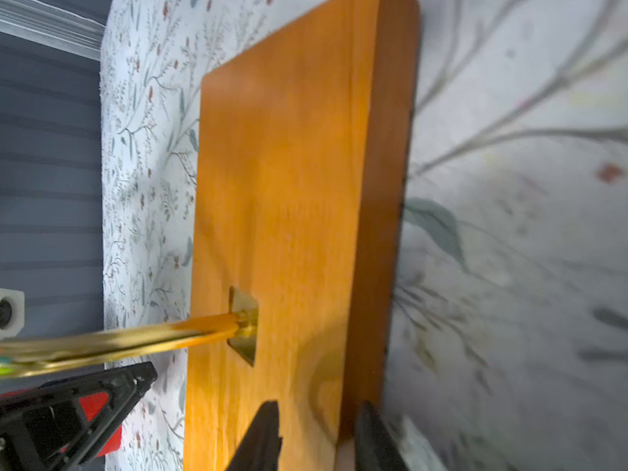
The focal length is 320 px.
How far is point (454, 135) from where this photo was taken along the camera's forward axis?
0.087 metres

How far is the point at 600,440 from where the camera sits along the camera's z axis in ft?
0.207

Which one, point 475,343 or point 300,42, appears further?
point 300,42

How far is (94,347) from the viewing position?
11.2 cm

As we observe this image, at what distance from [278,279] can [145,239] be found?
0.306 metres

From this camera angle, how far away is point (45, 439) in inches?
7.63

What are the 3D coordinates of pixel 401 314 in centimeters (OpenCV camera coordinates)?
(2.7, 2.3, 10.0)

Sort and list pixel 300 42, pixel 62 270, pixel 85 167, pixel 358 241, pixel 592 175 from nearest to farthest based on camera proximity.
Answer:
pixel 592 175 → pixel 358 241 → pixel 300 42 → pixel 62 270 → pixel 85 167

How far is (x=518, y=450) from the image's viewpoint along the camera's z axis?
0.245ft

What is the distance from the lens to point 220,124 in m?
0.154

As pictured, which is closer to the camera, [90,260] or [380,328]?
[380,328]

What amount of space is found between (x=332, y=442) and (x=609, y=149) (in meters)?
0.092

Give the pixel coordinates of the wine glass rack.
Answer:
(286, 178)

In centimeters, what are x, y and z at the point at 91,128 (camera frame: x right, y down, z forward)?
(-42.8, -19.3, 62.9)

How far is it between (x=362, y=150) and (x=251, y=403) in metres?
0.098

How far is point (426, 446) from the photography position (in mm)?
93

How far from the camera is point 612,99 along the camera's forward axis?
6.2 cm

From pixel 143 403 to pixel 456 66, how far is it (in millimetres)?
412
